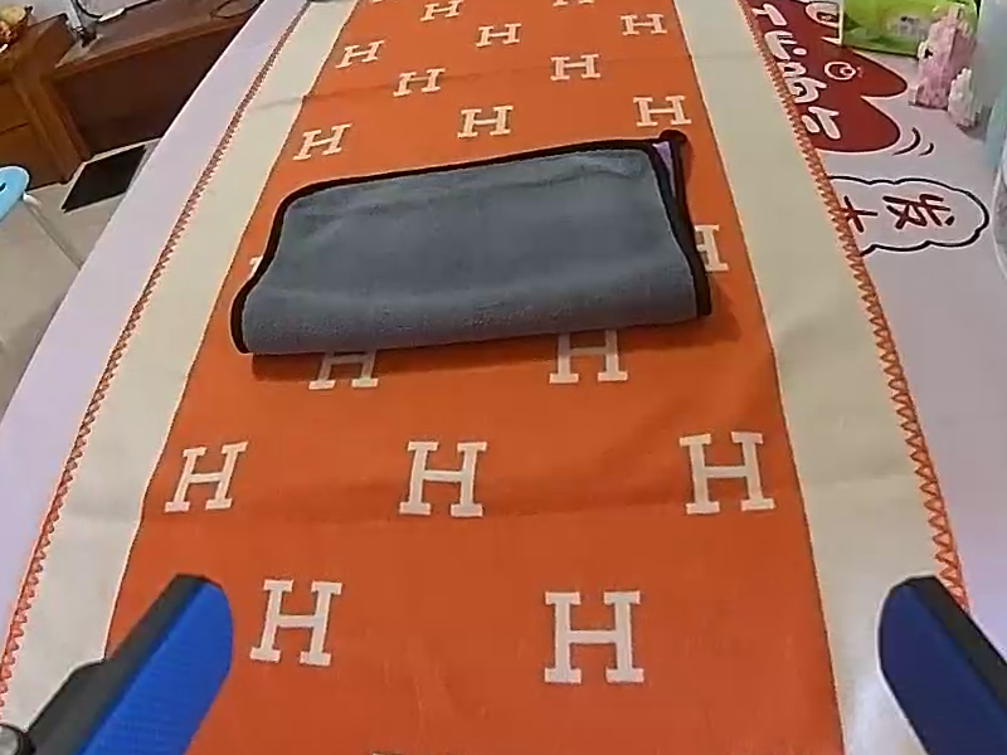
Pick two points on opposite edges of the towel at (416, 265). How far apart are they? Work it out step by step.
True size ≈ 29.9 cm
Edges: (239, 292), (693, 224)
Apparent size = √((693 − 239)² + (292 − 224)²) = 459 px
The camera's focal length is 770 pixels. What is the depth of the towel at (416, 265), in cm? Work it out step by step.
Depth = focal length × true size ÷ apparent size = 770 × 29.9 ÷ 459 = 50.2 cm
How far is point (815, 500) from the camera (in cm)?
36.9
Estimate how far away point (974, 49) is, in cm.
53.9
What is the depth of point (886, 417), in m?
0.394
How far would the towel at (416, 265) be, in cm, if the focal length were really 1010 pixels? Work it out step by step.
Depth = focal length × true size ÷ apparent size = 1010 × 29.9 ÷ 459 = 65.8 cm
